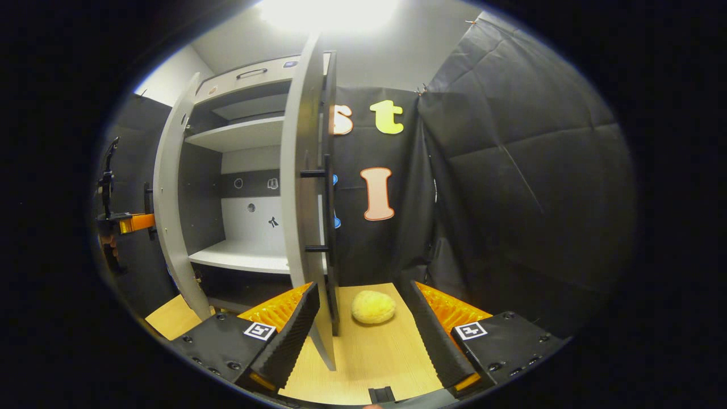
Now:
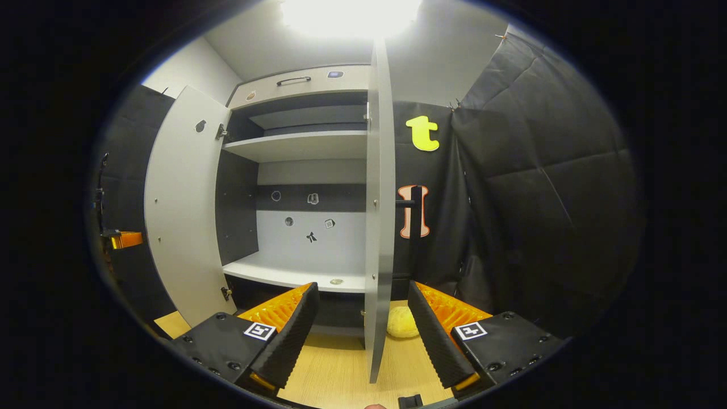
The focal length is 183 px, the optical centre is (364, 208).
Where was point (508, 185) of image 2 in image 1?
[470, 165]
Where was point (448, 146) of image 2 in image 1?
[413, 129]
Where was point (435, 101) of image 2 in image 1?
[403, 87]
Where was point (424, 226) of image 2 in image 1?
[388, 208]
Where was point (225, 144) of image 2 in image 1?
[187, 137]
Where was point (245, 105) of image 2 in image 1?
[206, 100]
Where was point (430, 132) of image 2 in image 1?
[395, 115]
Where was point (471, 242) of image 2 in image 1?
[438, 224]
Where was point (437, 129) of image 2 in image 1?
[402, 113]
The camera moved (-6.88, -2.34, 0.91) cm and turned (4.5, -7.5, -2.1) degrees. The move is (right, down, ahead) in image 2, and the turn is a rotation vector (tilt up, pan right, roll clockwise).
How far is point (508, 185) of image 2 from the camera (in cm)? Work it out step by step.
Match in image 1: (470, 165)
Lens distortion: too large to triangulate
Estimated depth ≈ 52.7 cm
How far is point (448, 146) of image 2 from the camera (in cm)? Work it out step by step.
Match in image 1: (413, 129)
Lens distortion: too large to triangulate
Estimated depth ≈ 101.3 cm
